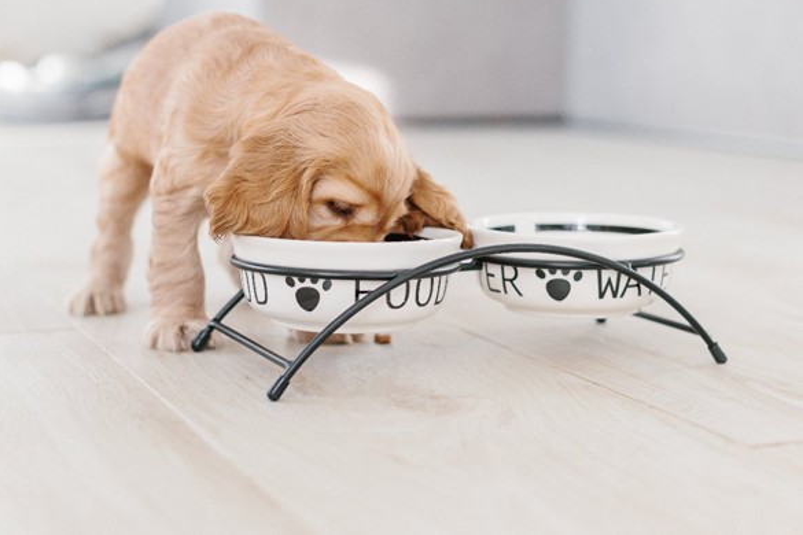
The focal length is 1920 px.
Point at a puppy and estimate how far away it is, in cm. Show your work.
Position in the image: (240, 163)
Edges: (100, 202), (391, 122)
Size in pixels = √((391 - 100)² + (202 - 122)²) = 302 px
Actual size ≈ 21.2 cm
Distance = focal length × actual size / size in pixels = 1920 × 21.2 / 302 = 134.8 cm
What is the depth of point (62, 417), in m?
1.183
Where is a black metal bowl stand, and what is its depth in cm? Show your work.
Position in the image: (439, 269)
Edges: (196, 335), (678, 257)
Size in pixels = √((678 - 196)² + (335 - 257)²) = 488 px
Actual size ≈ 31.3 cm
Distance = focal length × actual size / size in pixels = 1920 × 31.3 / 488 = 123.1 cm
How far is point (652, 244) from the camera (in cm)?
128.7
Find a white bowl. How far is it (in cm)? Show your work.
Position in the image: (342, 280)
Edges: (243, 280), (446, 277)
Size in pixels = √((446 - 243)² + (280 - 277)²) = 203 px
Actual size ≈ 12.9 cm
Distance = focal length × actual size / size in pixels = 1920 × 12.9 / 203 = 122.0 cm
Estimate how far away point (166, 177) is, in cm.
135.9
